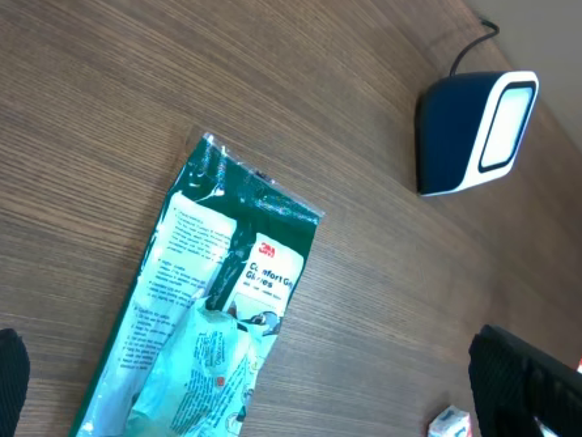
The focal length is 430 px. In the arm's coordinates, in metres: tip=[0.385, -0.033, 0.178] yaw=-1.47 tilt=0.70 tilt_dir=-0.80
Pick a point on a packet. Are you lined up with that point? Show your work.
Packet: at (236, 228)
Spot straight below the gripper: (70, 245)
Error right in the picture ≈ 0.110 m
Error up in the picture ≈ 0.006 m
Picture right, in the arm's axes = (cos(yaw), sin(yaw)) = (cos(-1.47), sin(-1.47)) = (0.101, -0.995)
Picture up, in the arm's axes = (-sin(yaw), cos(yaw)) = (0.995, 0.101)
Move = error right × picture right + error up × picture up = 0.110 × (0.101, -0.995) + 0.006 × (0.995, 0.101) = (0.017, -0.109) m
New position = tip + move = (0.385, -0.033) + (0.017, -0.109) = (0.402, -0.142) m
Distance to move = √(0.017² + (-0.109)²) = 0.110 m
Lined up (within 0.02 m)? 0.110 ≥ 0.02, so no
